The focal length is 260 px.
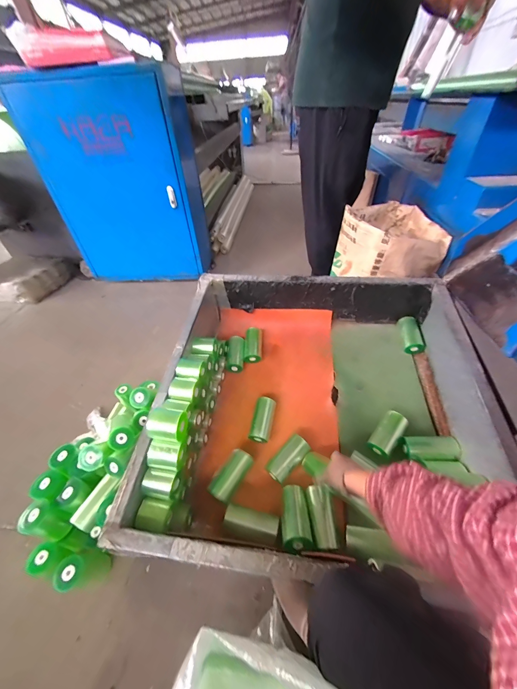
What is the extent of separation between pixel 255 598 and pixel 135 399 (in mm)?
518

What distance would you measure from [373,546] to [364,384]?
0.436 meters

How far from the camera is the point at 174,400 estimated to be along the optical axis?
65.3 centimetres

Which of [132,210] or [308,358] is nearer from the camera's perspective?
[308,358]

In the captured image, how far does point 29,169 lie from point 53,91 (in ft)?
2.040

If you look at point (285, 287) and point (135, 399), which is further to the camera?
point (285, 287)

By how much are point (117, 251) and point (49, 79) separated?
0.657 metres

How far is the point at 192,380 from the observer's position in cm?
68.1

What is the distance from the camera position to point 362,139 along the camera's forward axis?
871 mm

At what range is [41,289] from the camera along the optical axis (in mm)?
1474

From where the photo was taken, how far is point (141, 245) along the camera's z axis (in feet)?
4.590

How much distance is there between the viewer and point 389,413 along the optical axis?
0.744 metres

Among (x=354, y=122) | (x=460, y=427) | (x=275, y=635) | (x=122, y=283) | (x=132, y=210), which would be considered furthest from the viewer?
(x=122, y=283)

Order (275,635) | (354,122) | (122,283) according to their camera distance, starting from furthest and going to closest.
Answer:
1. (122,283)
2. (354,122)
3. (275,635)

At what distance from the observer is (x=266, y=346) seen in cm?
97.3

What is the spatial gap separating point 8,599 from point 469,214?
1489mm

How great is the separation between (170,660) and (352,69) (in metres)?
1.462

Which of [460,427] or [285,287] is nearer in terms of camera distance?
[460,427]

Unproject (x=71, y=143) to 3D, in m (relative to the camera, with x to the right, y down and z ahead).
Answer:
(-0.766, -0.821, 1.074)

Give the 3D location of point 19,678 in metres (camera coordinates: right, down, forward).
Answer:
(-0.461, 0.645, 0.506)

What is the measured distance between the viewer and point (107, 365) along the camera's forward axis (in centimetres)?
114.9

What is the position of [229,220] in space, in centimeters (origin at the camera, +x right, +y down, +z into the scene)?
(-29.3, -122.9, 261.0)

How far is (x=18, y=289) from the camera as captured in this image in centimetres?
138.7
